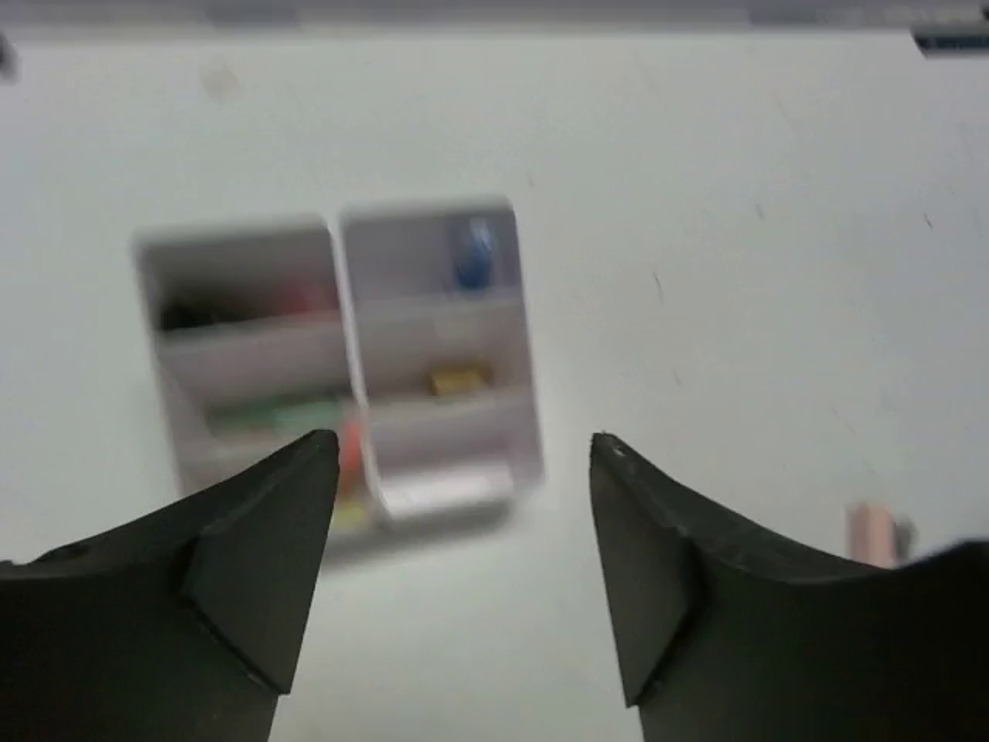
Operator: How far must the fingertips go to be at the white organizer box located at column 441, row 455?
[1] 13.1cm
[2] 25.8cm
[3] 3.4cm
[4] 6.7cm
Robot: 2
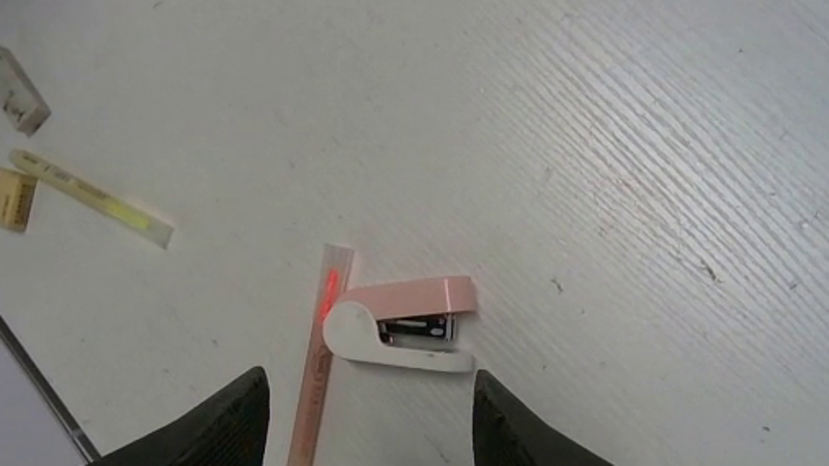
Operator: How far must the fingertips go to be at the small yellow block located at column 8, row 205?
[1] 18.9cm
[2] 31.9cm
Robot: 2
